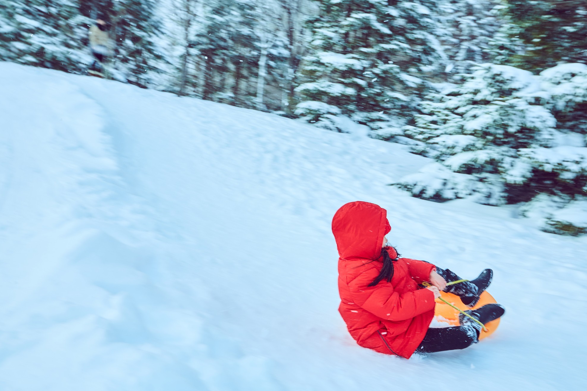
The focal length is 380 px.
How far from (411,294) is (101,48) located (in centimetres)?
1038

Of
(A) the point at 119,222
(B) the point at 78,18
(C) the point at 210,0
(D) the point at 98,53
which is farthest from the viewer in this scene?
(C) the point at 210,0

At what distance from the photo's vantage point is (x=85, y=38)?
1240cm

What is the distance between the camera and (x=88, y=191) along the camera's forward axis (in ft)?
11.6

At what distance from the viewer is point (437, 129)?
6.26 meters

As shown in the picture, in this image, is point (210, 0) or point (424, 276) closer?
point (424, 276)

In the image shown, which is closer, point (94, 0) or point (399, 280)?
point (399, 280)

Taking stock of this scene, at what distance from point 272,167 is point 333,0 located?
6088 mm

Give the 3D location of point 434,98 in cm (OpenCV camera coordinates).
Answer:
(256, -176, 688)

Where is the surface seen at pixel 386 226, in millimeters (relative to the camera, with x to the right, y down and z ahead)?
(554, 186, 2238)

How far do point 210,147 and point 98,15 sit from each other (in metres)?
9.65

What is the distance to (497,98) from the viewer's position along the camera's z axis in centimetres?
534

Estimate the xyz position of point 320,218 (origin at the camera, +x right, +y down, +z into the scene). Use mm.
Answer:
(361, 312, 5051)

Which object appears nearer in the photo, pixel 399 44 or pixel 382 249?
pixel 382 249

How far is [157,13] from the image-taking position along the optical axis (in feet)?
46.0

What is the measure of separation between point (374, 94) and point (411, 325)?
875 centimetres

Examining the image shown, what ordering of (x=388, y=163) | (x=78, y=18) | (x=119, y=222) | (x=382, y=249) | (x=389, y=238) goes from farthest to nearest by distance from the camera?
(x=78, y=18)
(x=388, y=163)
(x=389, y=238)
(x=119, y=222)
(x=382, y=249)

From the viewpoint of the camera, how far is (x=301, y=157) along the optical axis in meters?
7.19

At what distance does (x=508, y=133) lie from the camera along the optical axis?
535cm

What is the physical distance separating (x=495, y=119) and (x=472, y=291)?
3.52 m

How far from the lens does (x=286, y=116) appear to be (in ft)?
36.6

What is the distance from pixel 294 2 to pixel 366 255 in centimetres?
1561

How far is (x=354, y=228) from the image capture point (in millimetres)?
2224
